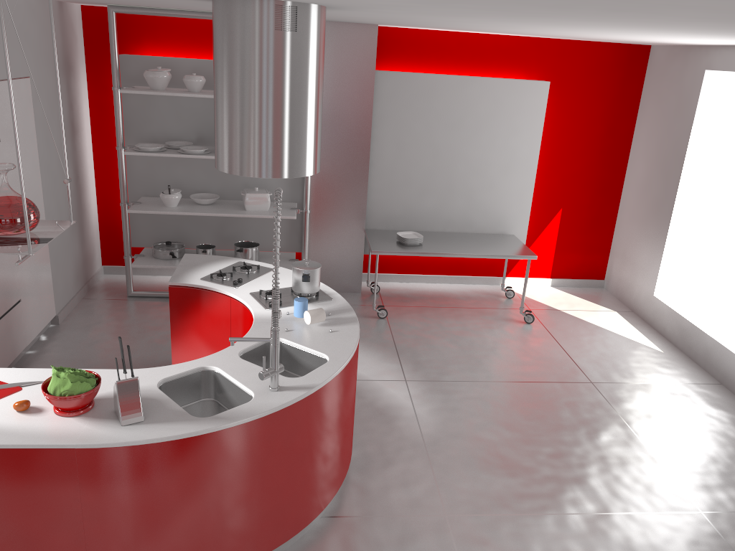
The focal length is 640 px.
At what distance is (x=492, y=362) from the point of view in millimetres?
5291

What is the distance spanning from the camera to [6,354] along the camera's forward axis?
14.8ft

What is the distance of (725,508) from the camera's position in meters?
3.71

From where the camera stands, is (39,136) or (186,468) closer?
(186,468)

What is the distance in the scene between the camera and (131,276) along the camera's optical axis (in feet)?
19.9

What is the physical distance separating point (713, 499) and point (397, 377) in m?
2.24

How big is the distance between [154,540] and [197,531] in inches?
7.0

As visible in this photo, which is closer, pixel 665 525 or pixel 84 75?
pixel 665 525

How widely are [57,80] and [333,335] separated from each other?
6.00 feet

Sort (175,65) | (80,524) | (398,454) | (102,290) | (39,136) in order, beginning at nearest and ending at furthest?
(80,524) → (398,454) → (39,136) → (175,65) → (102,290)

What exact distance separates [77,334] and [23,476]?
9.89ft

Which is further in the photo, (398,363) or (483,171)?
(483,171)

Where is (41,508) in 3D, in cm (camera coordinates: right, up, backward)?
(-130, -93, -255)

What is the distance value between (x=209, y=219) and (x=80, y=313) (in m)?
1.48

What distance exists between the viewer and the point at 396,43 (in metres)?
6.15

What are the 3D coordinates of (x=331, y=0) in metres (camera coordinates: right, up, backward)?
(-0.18, 1.34, -3.11)

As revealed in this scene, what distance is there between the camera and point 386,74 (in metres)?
5.95

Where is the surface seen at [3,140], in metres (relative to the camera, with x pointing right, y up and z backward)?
(-2.50, 0.92, -4.37)

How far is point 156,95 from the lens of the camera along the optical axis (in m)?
5.83

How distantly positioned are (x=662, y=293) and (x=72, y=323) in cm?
549

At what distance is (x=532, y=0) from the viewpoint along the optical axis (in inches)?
94.7

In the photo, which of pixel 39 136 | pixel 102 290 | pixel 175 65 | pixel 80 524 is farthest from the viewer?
pixel 102 290

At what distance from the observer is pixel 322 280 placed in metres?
6.51
